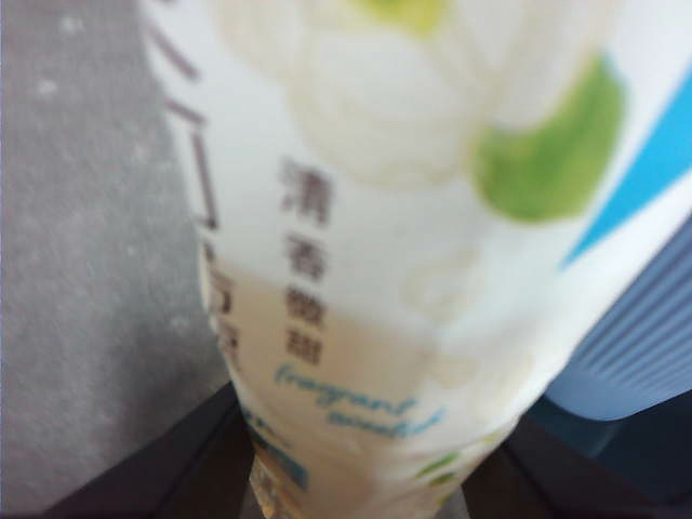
Query: Is it the case that point (93, 172) is closer to the camera than the pale tea bottle at pixel (401, 248)?
Options: Yes | No
Result: No
Query: distance camera point (110, 256)
Options: 391 millimetres | 1387 millimetres | 737 millimetres | 208 millimetres
Result: 208 millimetres
Query: So how far away from us is point (576, 455) in this picture?
Options: 49 millimetres | 128 millimetres | 79 millimetres | 208 millimetres
Result: 79 millimetres
Query: For this image, determine the depth of point (526, 350).
Options: 18 millimetres | 107 millimetres | 33 millimetres | 59 millimetres
Result: 59 millimetres
Query: Tell me how far it is between point (93, 172) and point (110, 256).
Options: 55 millimetres | 84 millimetres
Result: 55 millimetres
